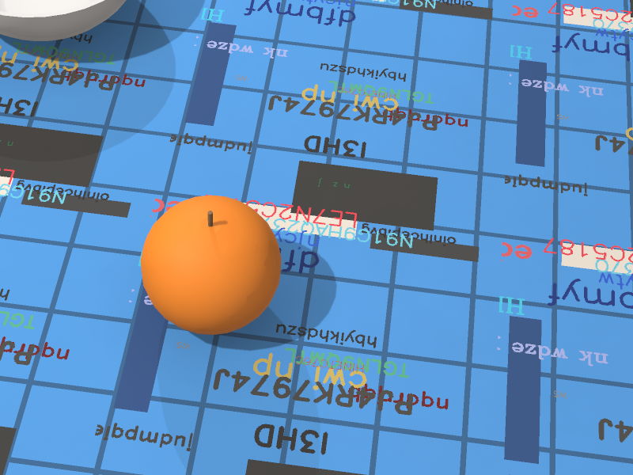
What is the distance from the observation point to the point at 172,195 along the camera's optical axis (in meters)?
0.776

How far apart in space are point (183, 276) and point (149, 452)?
91 mm

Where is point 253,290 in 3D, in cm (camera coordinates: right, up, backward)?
(-3.2, -2.7, -67.8)

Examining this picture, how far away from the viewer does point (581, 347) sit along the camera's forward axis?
2.376 feet

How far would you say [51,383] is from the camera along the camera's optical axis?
69.4 centimetres

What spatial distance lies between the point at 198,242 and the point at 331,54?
9.03 inches

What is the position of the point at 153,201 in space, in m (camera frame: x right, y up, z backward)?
(-0.095, 0.021, -0.772)

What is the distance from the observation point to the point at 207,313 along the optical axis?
26.62 inches

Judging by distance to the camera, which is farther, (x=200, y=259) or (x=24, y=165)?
(x=24, y=165)

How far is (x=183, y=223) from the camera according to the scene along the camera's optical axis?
679 mm

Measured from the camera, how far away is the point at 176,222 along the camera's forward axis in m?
0.681

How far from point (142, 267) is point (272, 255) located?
0.068 metres

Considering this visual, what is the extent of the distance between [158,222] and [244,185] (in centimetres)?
10.2

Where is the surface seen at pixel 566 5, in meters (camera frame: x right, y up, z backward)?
(0.169, 0.156, -0.894)

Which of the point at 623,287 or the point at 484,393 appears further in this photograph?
the point at 623,287

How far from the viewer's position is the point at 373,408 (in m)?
0.695

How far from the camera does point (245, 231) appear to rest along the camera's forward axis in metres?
0.680

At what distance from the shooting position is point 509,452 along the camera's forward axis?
683mm

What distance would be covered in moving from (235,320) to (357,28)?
0.267m

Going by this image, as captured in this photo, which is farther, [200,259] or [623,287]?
[623,287]

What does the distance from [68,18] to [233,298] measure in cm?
22.9
